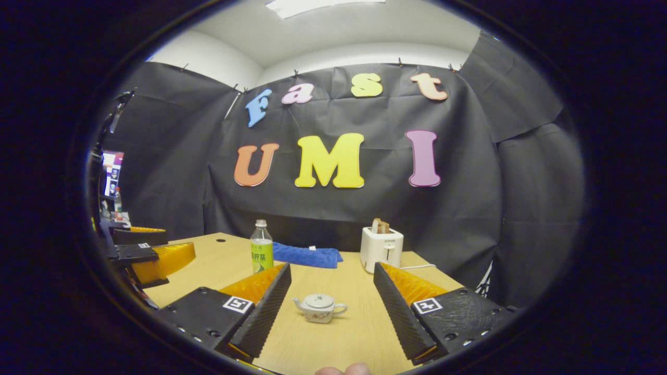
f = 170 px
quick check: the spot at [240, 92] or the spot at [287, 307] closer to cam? the spot at [287, 307]
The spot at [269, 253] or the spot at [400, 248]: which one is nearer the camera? the spot at [269, 253]
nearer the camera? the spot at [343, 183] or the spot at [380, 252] the spot at [380, 252]
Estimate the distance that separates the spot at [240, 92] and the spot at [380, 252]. approx. 1.909 m
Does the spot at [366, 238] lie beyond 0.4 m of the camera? yes
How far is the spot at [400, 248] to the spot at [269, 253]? approx. 0.403 m
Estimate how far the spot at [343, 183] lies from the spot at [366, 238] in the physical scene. approx. 0.333 m
